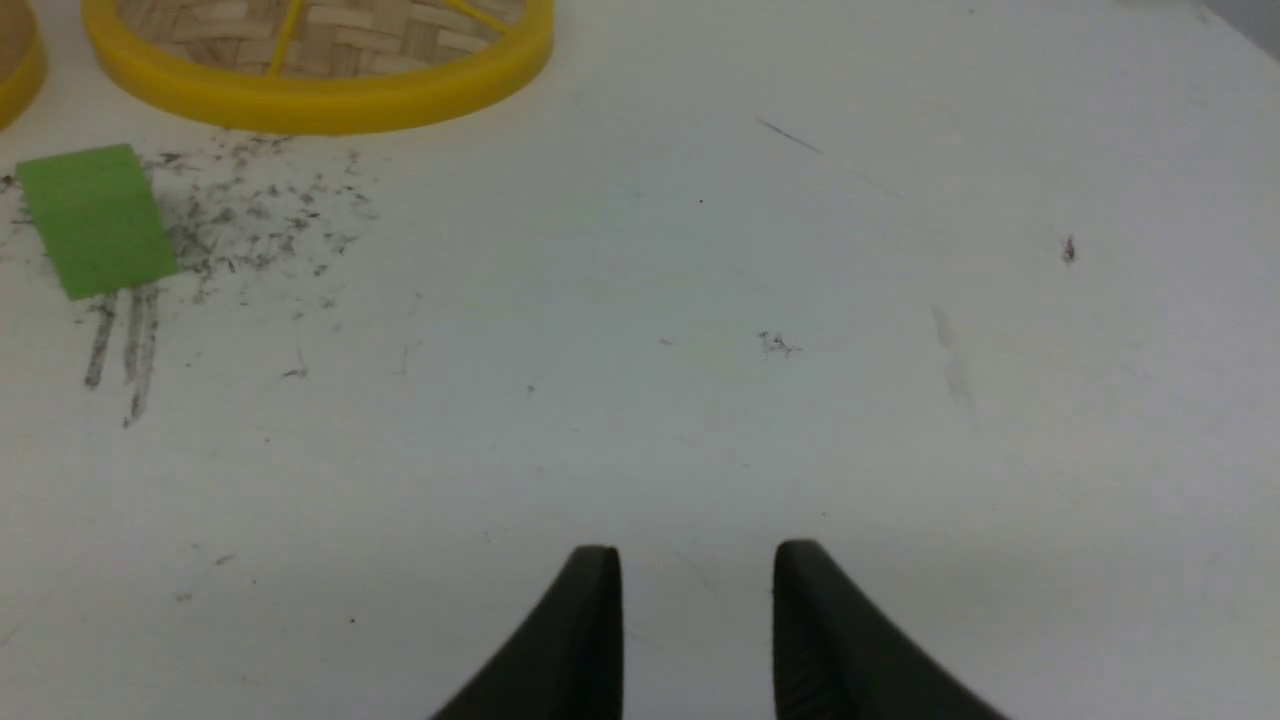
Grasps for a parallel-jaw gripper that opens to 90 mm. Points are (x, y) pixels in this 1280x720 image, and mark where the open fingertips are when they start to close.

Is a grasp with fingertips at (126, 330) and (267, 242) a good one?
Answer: No

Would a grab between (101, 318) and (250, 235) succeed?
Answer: No

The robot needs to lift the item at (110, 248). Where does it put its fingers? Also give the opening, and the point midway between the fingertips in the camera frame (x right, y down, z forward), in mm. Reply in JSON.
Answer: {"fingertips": [[12, 264], [199, 221]], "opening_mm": 58, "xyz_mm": [-187, -46, 310]}

